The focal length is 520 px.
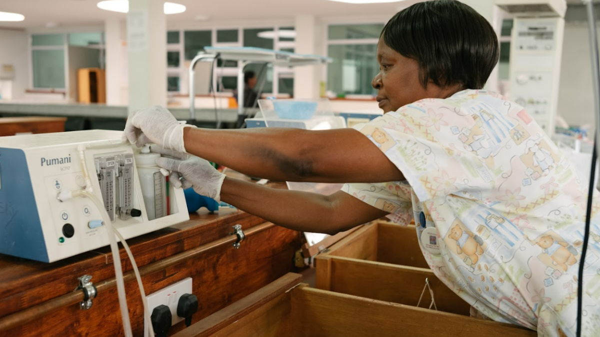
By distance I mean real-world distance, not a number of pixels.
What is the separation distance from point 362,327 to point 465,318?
223 mm

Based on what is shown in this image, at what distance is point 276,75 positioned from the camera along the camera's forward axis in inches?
427

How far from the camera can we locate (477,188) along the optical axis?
905mm

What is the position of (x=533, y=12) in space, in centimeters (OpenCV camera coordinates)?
(176, -118, 392)

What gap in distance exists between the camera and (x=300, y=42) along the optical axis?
9883mm

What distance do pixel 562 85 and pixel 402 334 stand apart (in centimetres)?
851

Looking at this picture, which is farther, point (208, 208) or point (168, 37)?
point (168, 37)

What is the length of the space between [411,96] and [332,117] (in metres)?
1.24

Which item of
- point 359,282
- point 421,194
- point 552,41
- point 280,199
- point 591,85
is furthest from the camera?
point 591,85

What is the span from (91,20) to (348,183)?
453 inches

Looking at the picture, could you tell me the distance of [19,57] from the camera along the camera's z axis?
12914mm

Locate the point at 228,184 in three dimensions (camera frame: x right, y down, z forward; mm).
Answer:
(-156, 35, 1135)

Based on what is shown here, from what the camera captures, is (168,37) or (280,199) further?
(168,37)

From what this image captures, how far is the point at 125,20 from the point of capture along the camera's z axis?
11.2m

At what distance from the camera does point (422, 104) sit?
35.3 inches

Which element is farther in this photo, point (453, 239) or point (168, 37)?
point (168, 37)

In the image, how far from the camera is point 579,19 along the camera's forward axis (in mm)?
8102

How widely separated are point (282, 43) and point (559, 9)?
745 centimetres

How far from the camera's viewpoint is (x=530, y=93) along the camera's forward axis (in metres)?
4.07

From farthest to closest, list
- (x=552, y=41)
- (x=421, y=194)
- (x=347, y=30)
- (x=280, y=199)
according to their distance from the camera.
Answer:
(x=347, y=30), (x=552, y=41), (x=280, y=199), (x=421, y=194)

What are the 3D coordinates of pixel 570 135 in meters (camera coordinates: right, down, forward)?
(2.19, -0.27, 4.21)

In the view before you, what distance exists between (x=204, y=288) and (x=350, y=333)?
34cm

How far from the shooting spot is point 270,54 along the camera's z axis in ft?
10.7
